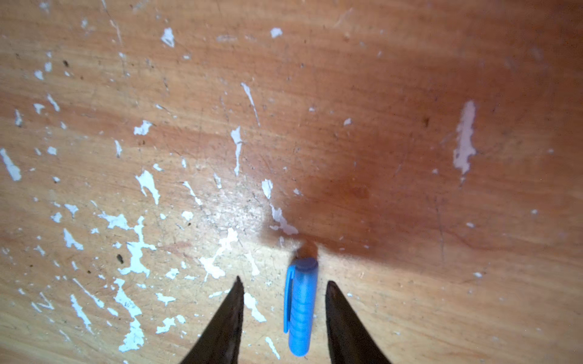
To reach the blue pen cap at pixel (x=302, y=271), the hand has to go right.
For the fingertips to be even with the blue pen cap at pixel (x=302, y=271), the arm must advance 0.01 metres.
